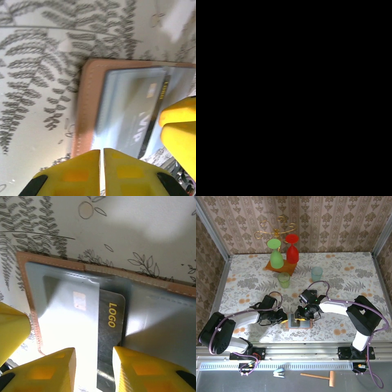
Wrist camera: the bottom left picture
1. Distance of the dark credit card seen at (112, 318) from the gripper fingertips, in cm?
2.4cm.
